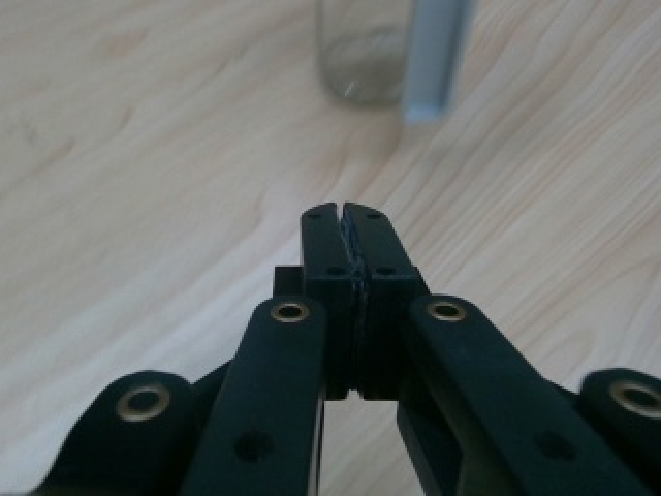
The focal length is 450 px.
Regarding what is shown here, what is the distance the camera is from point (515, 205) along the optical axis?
20.0 cm

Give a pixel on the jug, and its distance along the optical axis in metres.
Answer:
[366, 50], 0.263 metres

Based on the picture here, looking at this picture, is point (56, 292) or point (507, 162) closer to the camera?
point (56, 292)

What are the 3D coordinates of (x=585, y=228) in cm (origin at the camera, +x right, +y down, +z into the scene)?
(10.7, -0.8, 19.3)

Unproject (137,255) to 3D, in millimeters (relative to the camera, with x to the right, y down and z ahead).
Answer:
(-81, 3, 184)

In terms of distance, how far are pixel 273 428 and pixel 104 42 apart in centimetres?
30.1

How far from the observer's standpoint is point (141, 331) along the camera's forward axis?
0.166 meters

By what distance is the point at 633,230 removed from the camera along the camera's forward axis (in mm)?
192

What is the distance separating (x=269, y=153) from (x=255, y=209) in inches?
1.38

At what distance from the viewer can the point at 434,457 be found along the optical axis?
71mm

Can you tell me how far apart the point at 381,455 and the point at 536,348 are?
6.8 centimetres

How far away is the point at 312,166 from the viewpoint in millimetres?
213

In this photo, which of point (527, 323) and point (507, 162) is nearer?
point (527, 323)

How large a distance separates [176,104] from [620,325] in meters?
0.228

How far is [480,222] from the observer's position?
0.638 feet

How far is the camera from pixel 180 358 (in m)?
0.160

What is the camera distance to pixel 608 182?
20.7 centimetres

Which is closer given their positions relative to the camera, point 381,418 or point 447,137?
point 381,418
